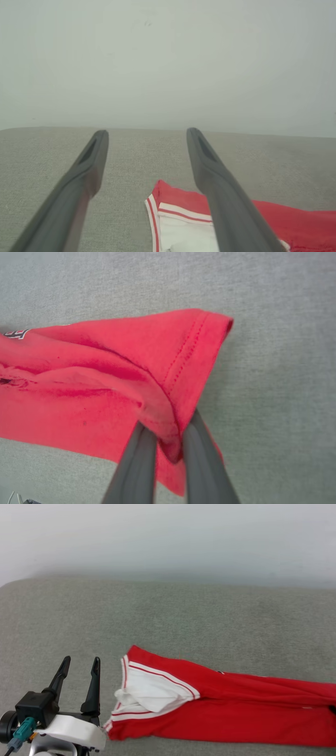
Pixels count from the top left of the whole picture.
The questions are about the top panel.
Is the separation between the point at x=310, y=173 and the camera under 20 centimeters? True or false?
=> False
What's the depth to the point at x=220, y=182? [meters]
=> About 0.07 meters
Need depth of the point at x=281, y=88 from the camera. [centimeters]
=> About 70 centimeters
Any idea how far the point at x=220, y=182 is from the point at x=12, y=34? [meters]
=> About 0.72 meters
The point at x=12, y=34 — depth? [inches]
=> About 21 inches
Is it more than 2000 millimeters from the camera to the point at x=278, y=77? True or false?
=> False
